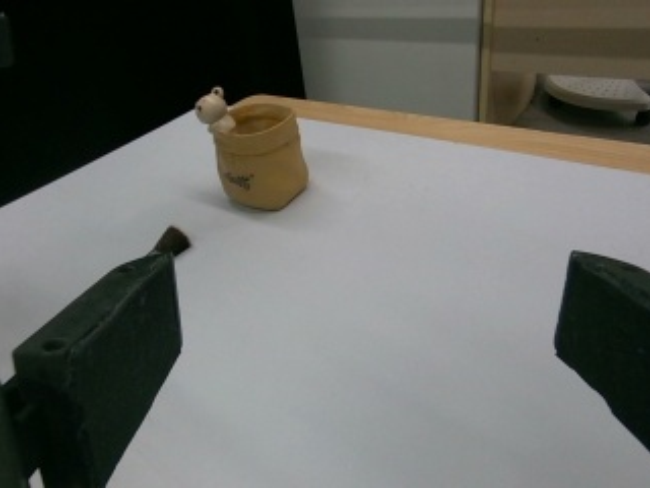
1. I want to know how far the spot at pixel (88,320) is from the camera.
Around 6.7 cm.
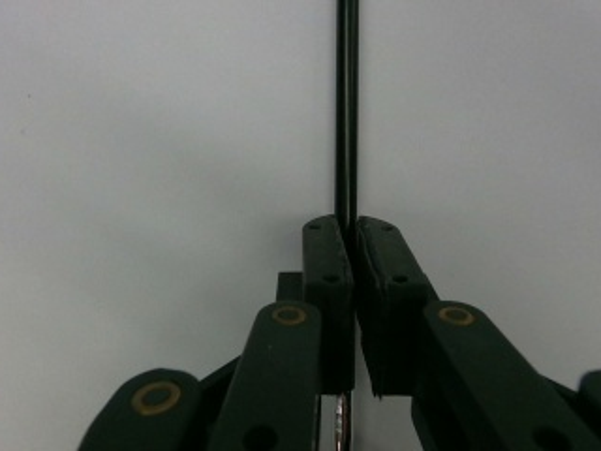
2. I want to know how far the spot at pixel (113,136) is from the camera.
Around 11.1 cm.
